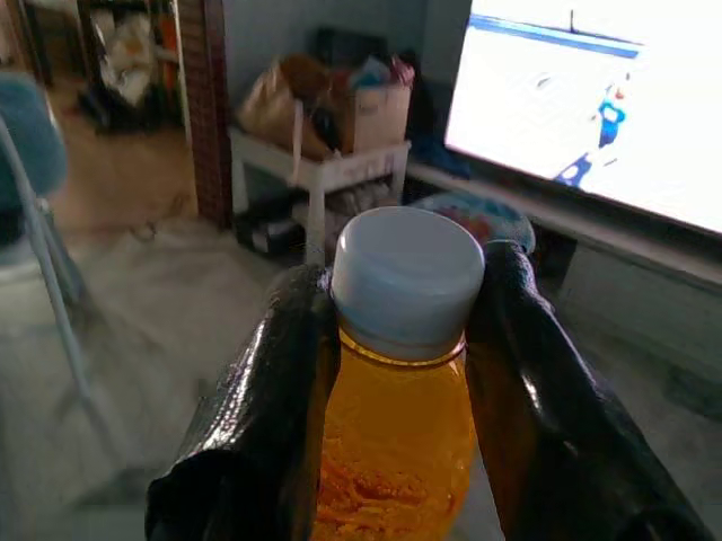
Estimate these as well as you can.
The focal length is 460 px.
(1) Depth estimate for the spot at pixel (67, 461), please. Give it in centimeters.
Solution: 90.3
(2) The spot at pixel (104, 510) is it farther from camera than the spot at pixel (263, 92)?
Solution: No.
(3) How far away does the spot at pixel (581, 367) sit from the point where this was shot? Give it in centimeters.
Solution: 6.4
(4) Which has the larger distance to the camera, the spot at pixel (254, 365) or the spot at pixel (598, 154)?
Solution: spot at pixel (598, 154)
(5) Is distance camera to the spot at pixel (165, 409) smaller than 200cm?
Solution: Yes.
